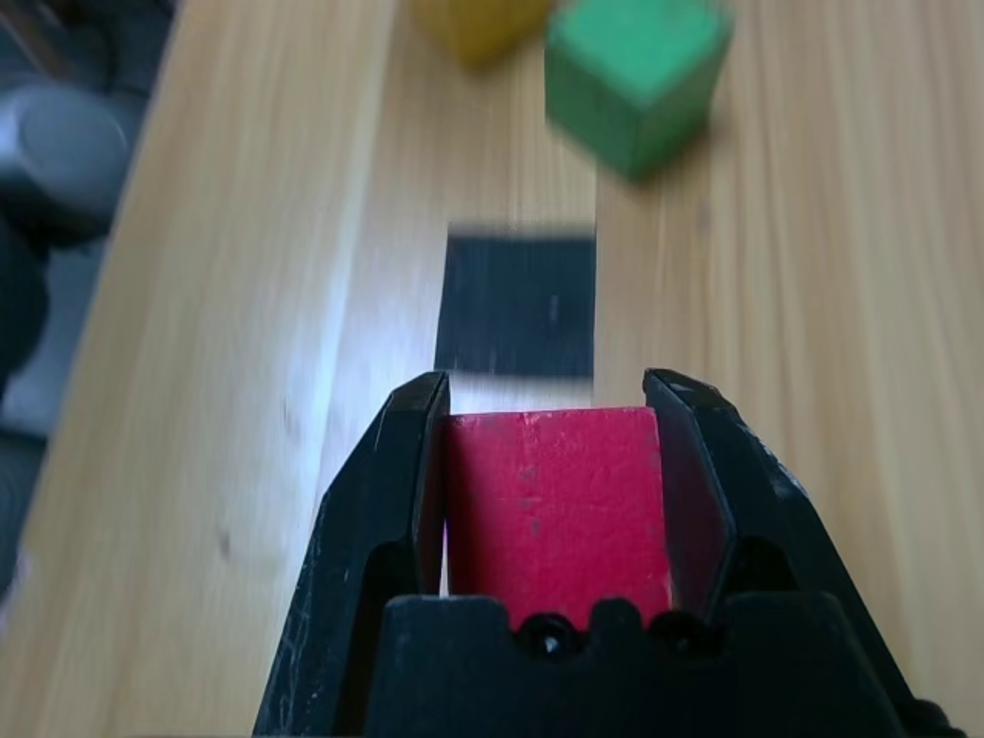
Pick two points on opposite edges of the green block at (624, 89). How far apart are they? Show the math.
Physical size: about 5.2 cm
Opposite edges: (546, 89), (712, 89)
Size in pixels = 712 - 546 = 166 px
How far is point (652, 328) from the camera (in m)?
0.19
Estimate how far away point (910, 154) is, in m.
0.20
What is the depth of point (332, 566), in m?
0.08
